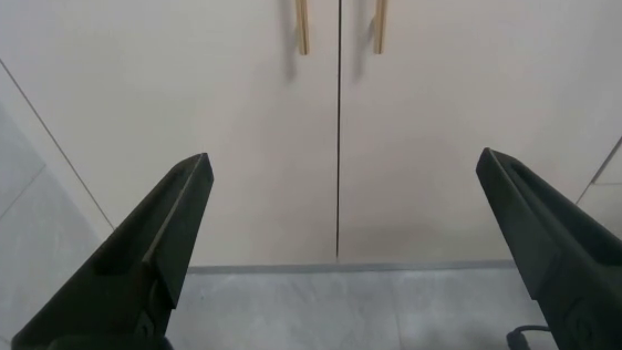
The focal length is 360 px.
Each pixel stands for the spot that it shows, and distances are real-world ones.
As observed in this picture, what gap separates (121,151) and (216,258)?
0.274 m

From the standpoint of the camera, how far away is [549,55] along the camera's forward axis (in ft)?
1.302

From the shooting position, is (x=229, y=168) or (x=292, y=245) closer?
(x=229, y=168)

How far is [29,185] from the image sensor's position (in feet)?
1.733

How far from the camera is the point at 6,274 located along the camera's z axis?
49.2cm

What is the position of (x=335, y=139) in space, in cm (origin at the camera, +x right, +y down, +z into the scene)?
(3.3, -4.8, 48.0)

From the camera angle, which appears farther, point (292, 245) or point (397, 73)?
point (292, 245)

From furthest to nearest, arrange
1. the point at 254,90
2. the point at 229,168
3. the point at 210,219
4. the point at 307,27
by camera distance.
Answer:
the point at 210,219 → the point at 229,168 → the point at 254,90 → the point at 307,27

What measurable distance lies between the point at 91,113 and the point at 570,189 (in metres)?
0.700

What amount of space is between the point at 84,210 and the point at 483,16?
0.638 meters

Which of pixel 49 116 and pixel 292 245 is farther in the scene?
pixel 292 245

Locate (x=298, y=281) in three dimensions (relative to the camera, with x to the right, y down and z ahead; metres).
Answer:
(-0.028, 0.239, 0.802)

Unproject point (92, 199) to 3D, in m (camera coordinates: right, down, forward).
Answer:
(-0.348, 0.040, 0.578)

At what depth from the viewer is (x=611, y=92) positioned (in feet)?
1.411

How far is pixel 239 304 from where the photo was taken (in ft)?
2.525

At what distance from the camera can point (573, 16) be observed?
36.6 cm

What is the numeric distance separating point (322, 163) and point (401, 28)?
0.207 metres

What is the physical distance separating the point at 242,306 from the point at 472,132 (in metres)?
0.572

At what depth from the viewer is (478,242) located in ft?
2.111

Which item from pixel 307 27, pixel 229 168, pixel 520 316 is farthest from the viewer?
pixel 520 316

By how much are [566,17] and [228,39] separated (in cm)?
35.6

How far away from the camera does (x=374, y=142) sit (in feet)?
1.586

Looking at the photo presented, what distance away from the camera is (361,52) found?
396 mm
